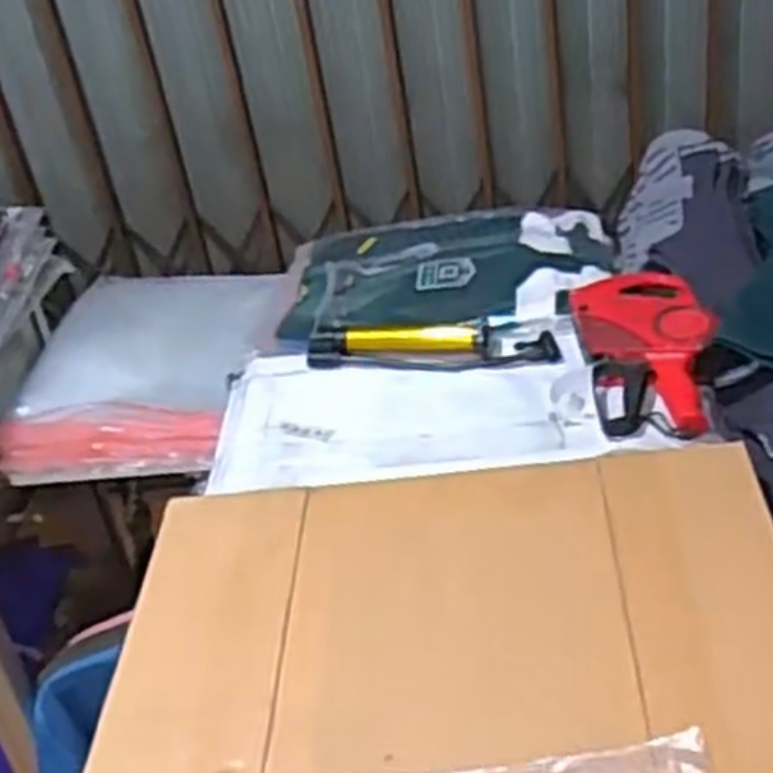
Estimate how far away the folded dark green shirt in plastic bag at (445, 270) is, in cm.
125.6
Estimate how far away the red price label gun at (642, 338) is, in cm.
104.3
